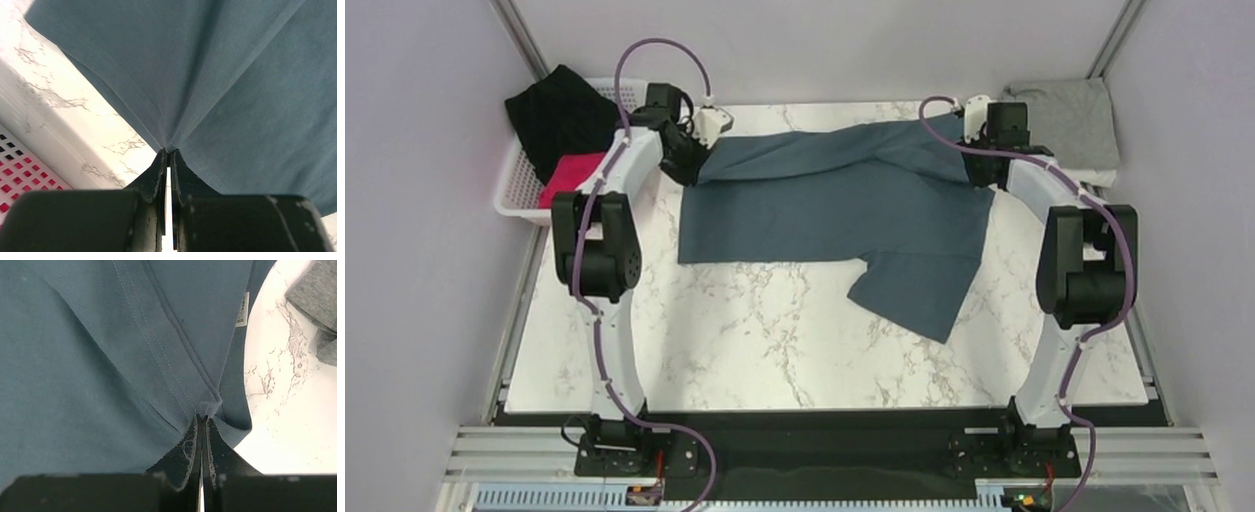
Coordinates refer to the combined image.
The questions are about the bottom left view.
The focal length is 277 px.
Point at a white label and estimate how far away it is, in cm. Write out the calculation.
Location: (243, 308)
Edges: (240, 327), (248, 291)
Apparent span = √((248 − 240)² + (327 − 291)²) = 37 px
True span ≈ 2.8 cm
Distance from the camera = focal length × true span ÷ apparent span = 277 × 2.8 ÷ 37 = 21.0 cm
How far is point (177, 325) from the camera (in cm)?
20.5
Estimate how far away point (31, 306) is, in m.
0.186
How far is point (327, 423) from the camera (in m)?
0.245
